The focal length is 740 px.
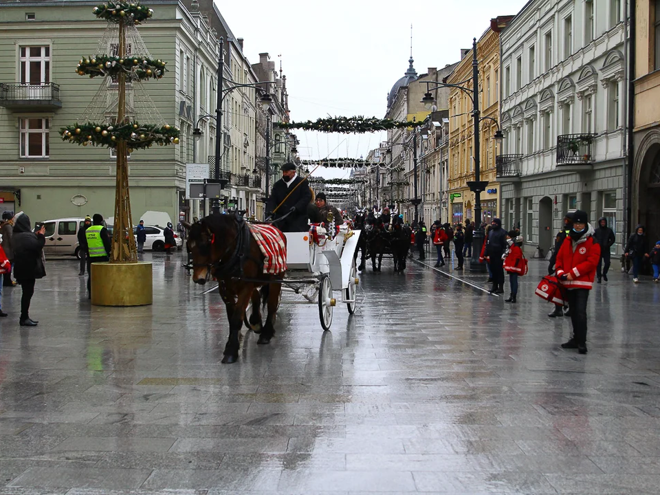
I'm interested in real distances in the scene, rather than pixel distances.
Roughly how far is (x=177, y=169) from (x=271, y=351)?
32569 mm

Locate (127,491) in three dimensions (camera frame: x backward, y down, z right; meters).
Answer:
(-4.38, 1.46, -1.21)

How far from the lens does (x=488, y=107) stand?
46.0 meters

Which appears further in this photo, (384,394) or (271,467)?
(384,394)

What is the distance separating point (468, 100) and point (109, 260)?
41.3 metres

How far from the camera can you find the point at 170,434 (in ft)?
18.2

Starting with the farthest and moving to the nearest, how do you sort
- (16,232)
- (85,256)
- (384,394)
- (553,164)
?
(553,164)
(85,256)
(16,232)
(384,394)

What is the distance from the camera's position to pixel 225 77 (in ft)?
178

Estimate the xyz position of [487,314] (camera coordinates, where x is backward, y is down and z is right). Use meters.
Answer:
(-13.21, 1.19, 2.81)

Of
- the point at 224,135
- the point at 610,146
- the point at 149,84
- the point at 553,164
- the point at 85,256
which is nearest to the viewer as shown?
the point at 85,256

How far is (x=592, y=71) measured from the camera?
27.5 meters

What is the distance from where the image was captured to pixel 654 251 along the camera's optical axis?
2060cm

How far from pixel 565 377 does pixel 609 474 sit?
3117mm

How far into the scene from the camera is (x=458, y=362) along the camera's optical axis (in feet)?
28.0

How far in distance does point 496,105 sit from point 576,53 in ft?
47.6

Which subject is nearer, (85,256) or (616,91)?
(85,256)

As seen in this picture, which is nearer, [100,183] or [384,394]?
[384,394]

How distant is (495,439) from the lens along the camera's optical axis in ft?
18.0

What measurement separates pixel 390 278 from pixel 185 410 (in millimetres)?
15871

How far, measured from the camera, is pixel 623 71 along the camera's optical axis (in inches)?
972

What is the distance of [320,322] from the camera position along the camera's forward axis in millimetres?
11296

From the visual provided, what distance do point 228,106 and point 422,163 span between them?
24775mm

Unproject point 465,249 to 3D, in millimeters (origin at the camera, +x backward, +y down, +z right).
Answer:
(-33615, 79, 6124)
